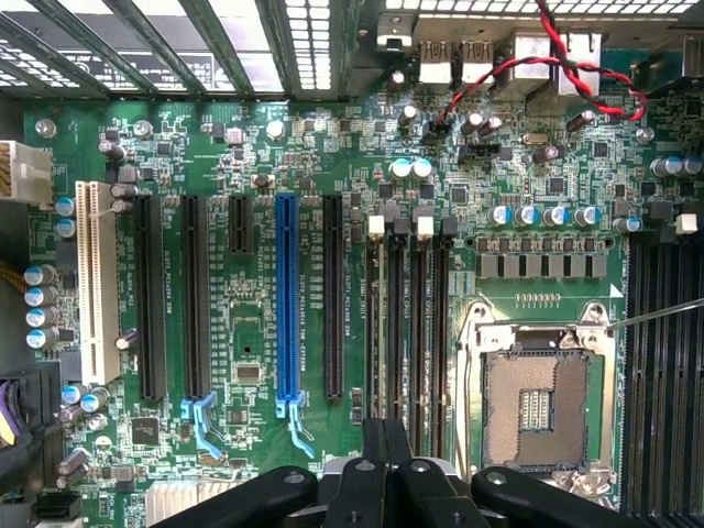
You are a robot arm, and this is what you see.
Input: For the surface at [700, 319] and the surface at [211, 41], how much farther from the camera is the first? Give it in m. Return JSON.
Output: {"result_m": 0.065}
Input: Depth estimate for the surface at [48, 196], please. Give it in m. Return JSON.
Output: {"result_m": 0.189}
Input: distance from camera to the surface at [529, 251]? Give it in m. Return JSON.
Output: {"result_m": 0.202}
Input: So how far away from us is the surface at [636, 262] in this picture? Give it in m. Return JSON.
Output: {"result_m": 0.204}
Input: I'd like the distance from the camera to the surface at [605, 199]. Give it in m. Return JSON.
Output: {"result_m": 0.203}
